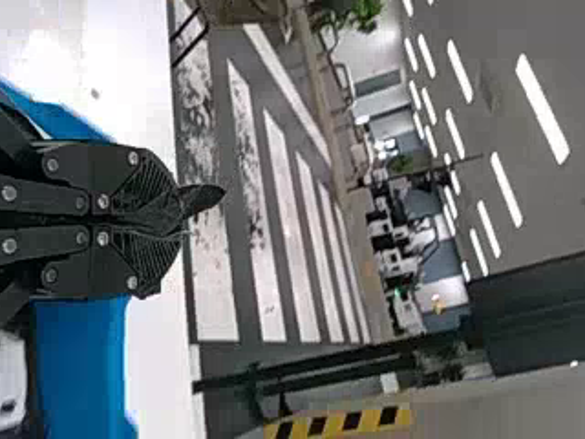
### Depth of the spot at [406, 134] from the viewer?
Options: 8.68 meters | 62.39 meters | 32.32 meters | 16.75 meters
8.68 meters

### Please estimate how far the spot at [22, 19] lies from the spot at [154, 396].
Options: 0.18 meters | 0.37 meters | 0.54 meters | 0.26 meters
0.37 meters

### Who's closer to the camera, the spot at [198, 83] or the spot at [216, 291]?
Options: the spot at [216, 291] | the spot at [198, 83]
the spot at [216, 291]

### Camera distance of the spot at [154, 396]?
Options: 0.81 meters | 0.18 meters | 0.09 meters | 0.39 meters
0.39 meters

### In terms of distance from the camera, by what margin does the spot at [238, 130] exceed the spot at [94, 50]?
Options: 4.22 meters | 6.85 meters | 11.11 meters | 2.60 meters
2.60 meters

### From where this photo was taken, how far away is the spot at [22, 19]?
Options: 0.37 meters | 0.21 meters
0.37 meters

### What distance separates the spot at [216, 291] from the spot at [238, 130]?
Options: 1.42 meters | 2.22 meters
1.42 meters

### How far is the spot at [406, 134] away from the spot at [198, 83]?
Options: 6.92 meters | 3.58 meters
6.92 meters

